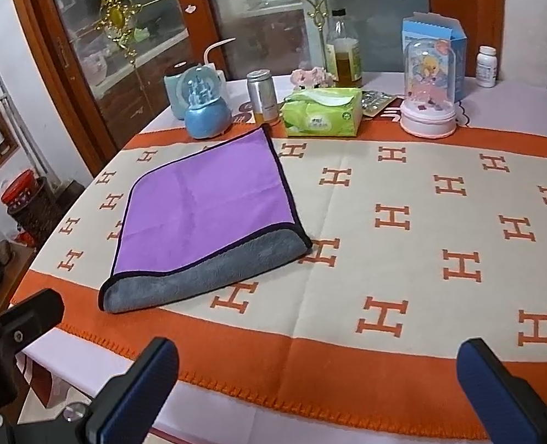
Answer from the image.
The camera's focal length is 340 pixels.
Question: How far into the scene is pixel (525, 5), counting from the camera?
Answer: approx. 52.2 cm

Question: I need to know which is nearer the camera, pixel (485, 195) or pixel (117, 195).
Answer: pixel (485, 195)

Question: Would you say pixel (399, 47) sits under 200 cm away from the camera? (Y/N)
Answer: Y

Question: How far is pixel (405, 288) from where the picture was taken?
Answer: approx. 34.4 cm

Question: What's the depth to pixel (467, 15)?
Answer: approx. 62.5 cm

